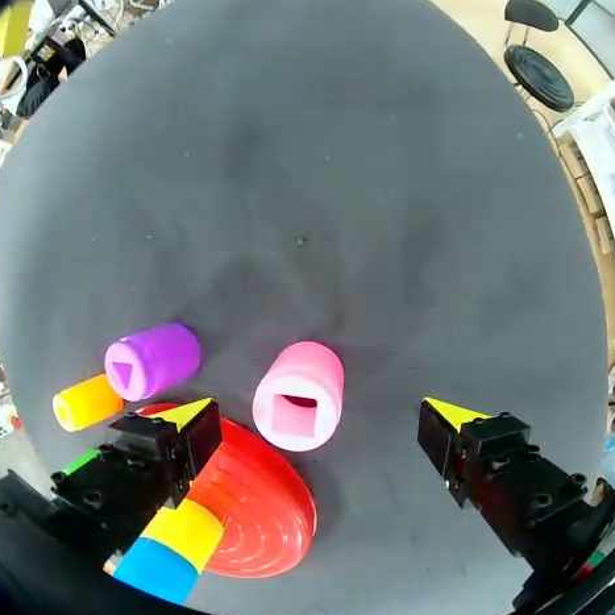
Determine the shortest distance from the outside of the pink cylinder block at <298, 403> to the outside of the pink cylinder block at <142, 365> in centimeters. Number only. 5
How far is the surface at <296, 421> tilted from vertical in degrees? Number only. 69
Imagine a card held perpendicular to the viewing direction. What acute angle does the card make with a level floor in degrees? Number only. 8
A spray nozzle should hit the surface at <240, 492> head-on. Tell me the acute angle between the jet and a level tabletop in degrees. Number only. 86
